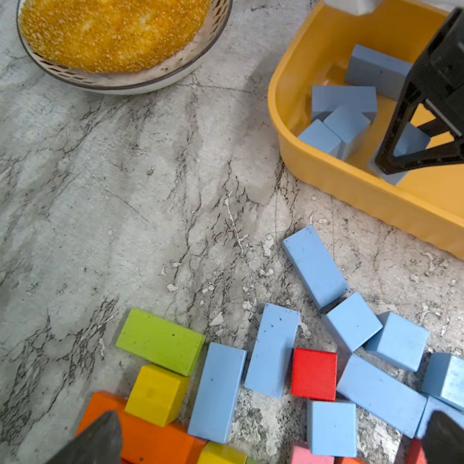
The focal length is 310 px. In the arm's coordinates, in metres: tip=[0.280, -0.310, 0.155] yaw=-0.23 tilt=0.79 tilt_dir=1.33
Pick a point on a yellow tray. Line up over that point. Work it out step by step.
Yellow tray: at (436, 229)
Going straight down, the gripper lands at: (264, 388)
Offset right in the image ≈ 0.124 m
Offset up in the image ≈ 0.102 m
Image right, in the arm's axes = (cos(yaw), sin(yaw)) = (cos(-0.23), sin(-0.23)) = (0.974, -0.228)
Image up, in the arm's axes = (-sin(yaw), cos(yaw)) = (0.228, 0.974)
Move = offset right × image right + offset up × image up = 0.124 × (0.974, -0.228) + 0.102 × (0.228, 0.974) = (0.144, 0.071) m
Target = tip + move = (0.280, -0.310) + (0.144, 0.071) = (0.424, -0.239) m
Distance to move = √(0.144² + 0.071²) = 0.161 m
Lined up already (within 0.02 m)? 0.161 ≥ 0.02, so no
